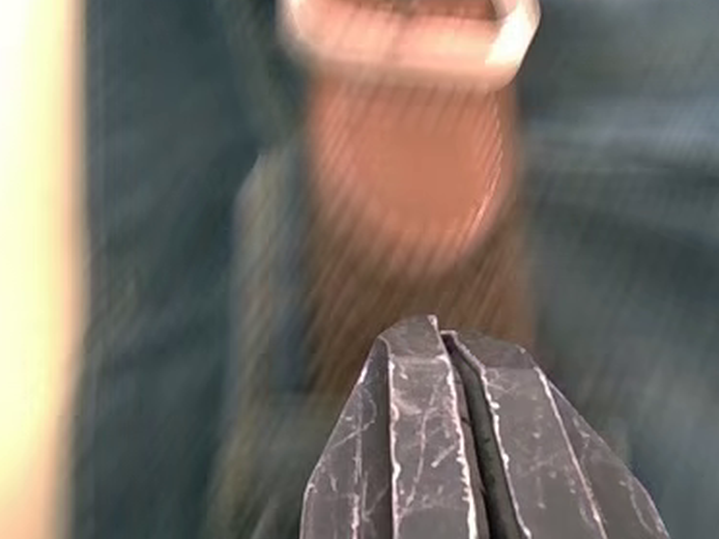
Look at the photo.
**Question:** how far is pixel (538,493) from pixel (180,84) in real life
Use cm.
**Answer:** 13.2 cm

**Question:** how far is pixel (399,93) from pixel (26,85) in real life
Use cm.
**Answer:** 9.7 cm

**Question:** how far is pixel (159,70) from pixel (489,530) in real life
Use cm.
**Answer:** 13.8 cm

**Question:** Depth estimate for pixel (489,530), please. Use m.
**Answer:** 0.063 m

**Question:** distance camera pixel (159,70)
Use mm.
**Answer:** 171 mm

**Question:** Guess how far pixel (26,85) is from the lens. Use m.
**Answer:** 0.173 m

